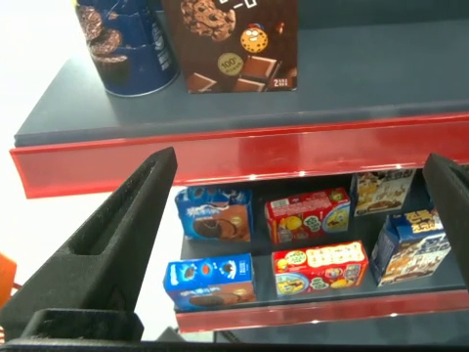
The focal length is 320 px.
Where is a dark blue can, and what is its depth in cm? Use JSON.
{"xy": [123, 40], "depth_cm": 23.1}
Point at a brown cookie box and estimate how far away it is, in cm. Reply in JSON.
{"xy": [231, 44], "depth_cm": 22.9}
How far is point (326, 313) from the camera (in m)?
0.533
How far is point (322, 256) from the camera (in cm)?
48.9
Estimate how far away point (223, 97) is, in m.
0.255
